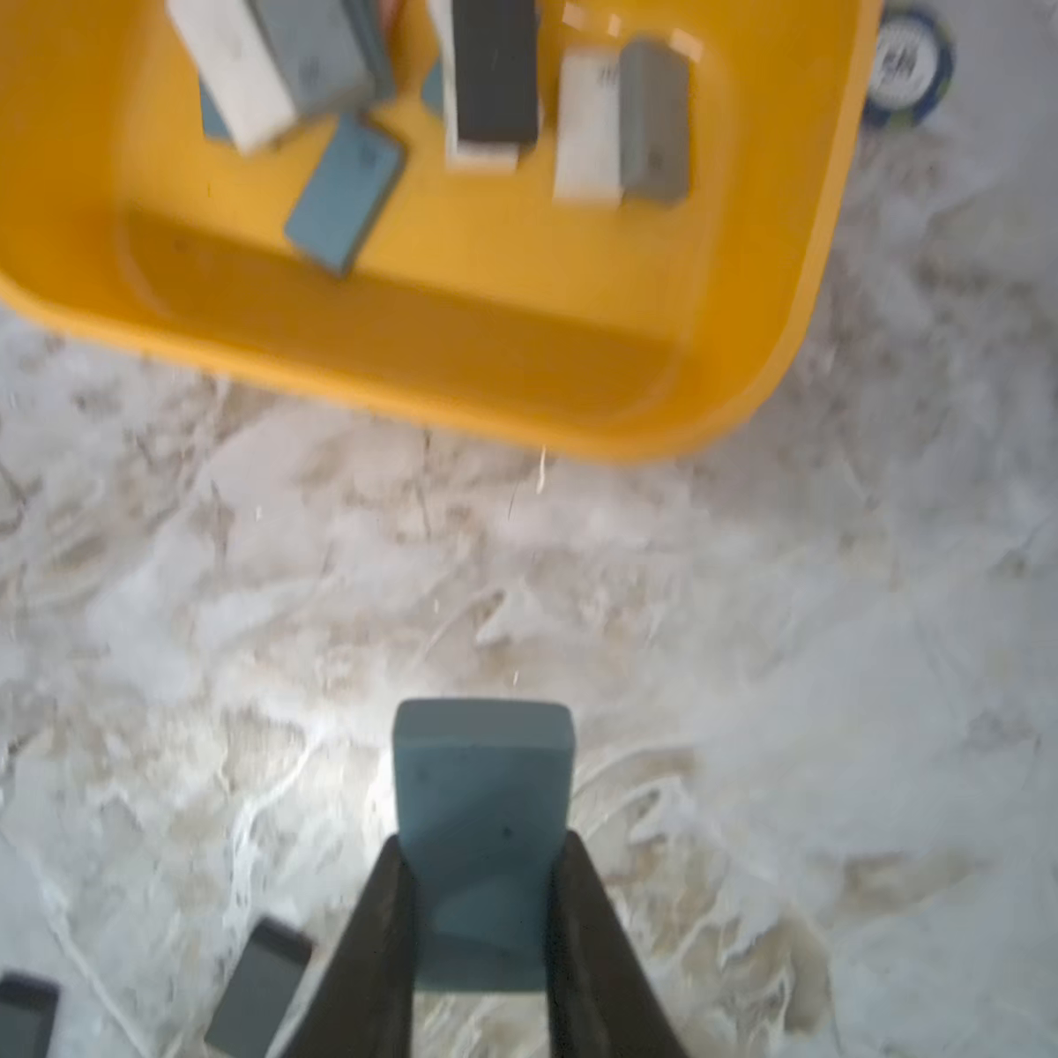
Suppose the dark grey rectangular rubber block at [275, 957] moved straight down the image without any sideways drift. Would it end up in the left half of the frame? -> yes
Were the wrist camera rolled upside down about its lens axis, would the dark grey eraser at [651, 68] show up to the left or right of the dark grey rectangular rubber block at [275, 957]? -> left
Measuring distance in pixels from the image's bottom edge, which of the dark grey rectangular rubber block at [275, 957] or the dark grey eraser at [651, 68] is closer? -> the dark grey rectangular rubber block
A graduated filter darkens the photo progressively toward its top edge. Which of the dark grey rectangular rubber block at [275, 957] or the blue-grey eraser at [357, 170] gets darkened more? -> the blue-grey eraser
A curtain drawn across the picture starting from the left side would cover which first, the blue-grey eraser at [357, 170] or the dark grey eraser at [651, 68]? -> the blue-grey eraser
